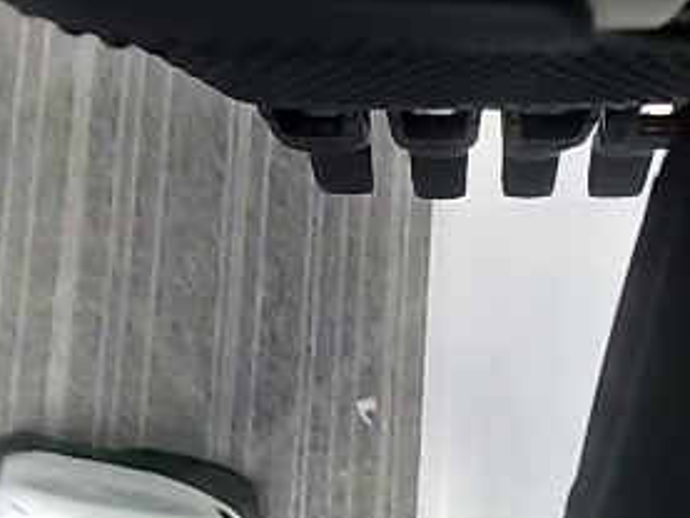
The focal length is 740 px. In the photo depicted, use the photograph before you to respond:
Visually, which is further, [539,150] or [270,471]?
[270,471]

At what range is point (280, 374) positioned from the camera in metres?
0.64

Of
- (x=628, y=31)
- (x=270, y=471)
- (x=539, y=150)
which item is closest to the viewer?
(x=628, y=31)

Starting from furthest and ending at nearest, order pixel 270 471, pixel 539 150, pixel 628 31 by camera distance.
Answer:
pixel 270 471
pixel 539 150
pixel 628 31

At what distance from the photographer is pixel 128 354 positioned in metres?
0.64

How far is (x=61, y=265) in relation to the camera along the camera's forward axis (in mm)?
651

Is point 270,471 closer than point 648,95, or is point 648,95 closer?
point 648,95

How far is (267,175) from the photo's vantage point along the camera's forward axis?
679 mm

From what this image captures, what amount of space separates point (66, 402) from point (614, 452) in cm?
62.4

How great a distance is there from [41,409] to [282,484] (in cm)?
19.7

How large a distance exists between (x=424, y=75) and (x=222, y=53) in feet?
0.06

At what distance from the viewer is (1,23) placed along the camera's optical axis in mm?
685

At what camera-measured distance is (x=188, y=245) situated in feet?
2.17

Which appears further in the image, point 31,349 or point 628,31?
point 31,349

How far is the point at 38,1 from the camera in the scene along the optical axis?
61 mm

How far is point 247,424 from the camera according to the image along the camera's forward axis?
63.3cm

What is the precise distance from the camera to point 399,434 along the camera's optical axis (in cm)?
63.7

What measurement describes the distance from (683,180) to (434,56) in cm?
2.2

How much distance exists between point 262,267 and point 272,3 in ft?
2.00

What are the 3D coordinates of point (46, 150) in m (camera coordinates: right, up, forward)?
(-0.238, 0.085, 0.668)

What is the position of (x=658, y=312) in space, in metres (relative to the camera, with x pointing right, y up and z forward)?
(0.025, -0.004, 0.057)

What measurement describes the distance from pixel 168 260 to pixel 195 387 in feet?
0.36

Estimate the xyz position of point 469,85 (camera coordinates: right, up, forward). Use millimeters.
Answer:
(12, 16, 69)
